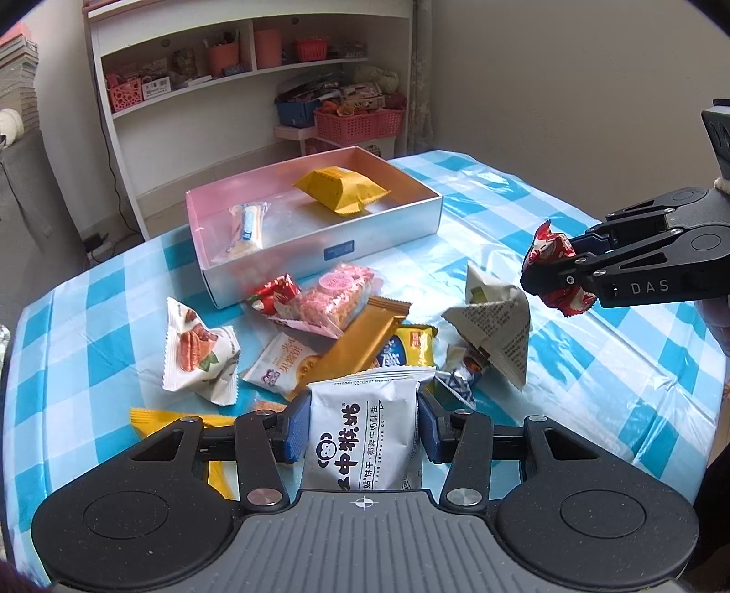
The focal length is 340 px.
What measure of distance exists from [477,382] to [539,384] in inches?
2.07

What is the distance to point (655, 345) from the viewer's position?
0.823 ft

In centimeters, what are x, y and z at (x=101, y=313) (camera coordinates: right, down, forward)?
(-28.1, -0.2, 28.3)

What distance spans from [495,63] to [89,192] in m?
1.40

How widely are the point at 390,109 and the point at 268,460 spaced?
1.23 metres

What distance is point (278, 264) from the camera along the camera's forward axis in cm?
29.0

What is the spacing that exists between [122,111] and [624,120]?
1411 millimetres

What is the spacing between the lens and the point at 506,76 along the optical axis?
807mm

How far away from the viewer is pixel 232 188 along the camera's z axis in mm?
401

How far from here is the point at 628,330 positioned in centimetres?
26.6

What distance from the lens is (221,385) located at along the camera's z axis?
0.22 meters

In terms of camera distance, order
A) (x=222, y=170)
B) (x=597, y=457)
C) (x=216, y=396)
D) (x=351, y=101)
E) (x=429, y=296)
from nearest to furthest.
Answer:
(x=597, y=457), (x=216, y=396), (x=429, y=296), (x=351, y=101), (x=222, y=170)

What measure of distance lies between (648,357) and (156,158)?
1.40 meters

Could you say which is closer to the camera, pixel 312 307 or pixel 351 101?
pixel 312 307

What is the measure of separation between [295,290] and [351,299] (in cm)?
4.5

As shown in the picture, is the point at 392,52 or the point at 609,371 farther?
the point at 392,52

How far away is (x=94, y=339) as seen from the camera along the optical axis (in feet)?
0.85

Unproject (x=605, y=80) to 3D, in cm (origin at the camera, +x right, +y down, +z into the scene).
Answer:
(65.3, -64.3, 58.6)

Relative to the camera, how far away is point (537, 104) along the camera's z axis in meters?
0.79

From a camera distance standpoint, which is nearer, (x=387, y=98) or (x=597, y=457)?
(x=597, y=457)

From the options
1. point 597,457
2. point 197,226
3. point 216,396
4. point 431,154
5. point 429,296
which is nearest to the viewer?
point 597,457

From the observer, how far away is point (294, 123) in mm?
1137

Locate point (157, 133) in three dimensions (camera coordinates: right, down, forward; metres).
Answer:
(-0.736, -0.645, 0.911)
